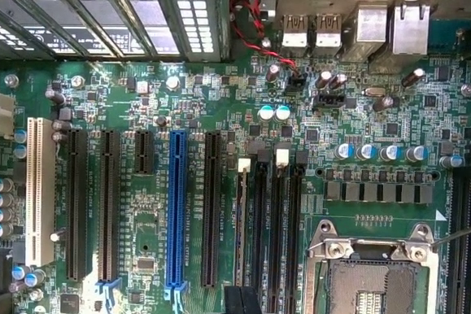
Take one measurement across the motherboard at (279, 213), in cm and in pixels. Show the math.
Real size ≈ 26.4 cm
Edges: (9, 220), (450, 209)
Size in pixels = sqrt((450 - 9)^2 + (220 - 209)^2) = 441 px
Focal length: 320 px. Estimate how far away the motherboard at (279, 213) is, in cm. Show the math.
Depth = focal length * real size / size in pixels = 320 * 26.4 / 441 = 19.2 cm
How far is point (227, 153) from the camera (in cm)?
19.0
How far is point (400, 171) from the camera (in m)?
0.18
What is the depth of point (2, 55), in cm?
18.9
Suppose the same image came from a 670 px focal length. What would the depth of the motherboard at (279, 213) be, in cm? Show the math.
Depth = focal length * real size / size in pixels = 670 * 26.4 / 441 = 40.1 cm
